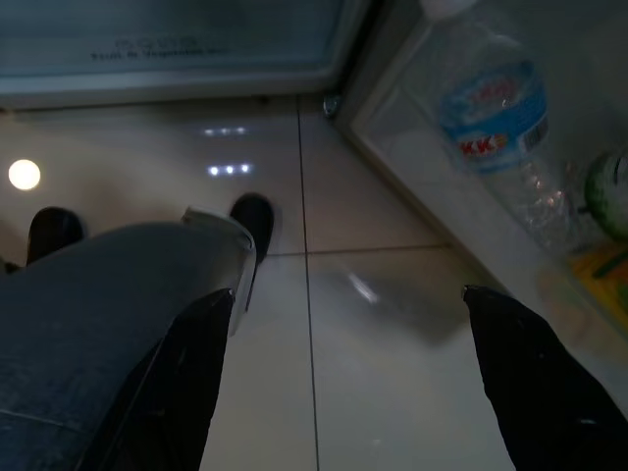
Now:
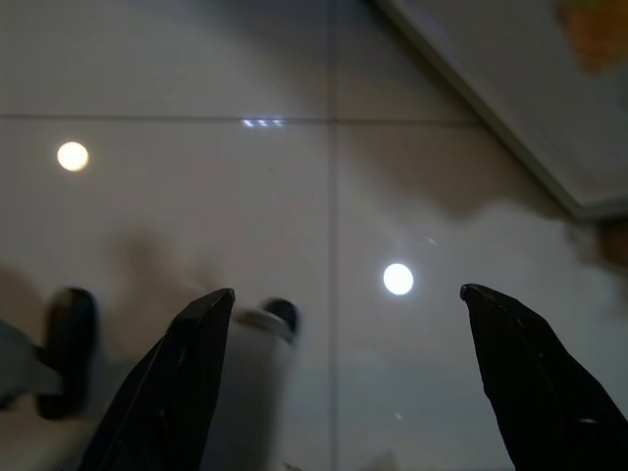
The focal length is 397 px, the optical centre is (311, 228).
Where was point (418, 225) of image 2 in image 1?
[392, 355]
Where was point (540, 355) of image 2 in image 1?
on the gripper
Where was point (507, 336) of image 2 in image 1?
on the gripper
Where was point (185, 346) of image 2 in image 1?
on the gripper
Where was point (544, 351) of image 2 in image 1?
on the gripper
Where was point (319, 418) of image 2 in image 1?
out of view
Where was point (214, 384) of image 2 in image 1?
on the gripper
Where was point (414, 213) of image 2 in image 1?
[388, 342]
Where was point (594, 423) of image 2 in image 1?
on the gripper
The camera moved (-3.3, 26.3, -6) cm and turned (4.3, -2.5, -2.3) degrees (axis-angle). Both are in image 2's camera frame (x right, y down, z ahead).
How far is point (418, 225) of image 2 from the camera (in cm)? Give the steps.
Match in image 1: (392, 355)
Lens distortion: small
Without the rotation = (392, 355) rotated by (-4.3, 2.5, 2.3) degrees = (407, 394)
Shift in y = 394 - 225 = 169 px
Pixels from centre = 394 - 228 = 166 px
Depth = (focal length * move down - pixels from centre * move ahead) / shift = (397 * 26.3 - 166 * (-6)) / 169 = (10441.1 - (-996)) / 169 = 11437.1 / 169 = 67.7 cm
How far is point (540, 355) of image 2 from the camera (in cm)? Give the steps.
Match in image 1: it moves with the camera, so can't triangulate
Depth by eye: about 7.7 cm
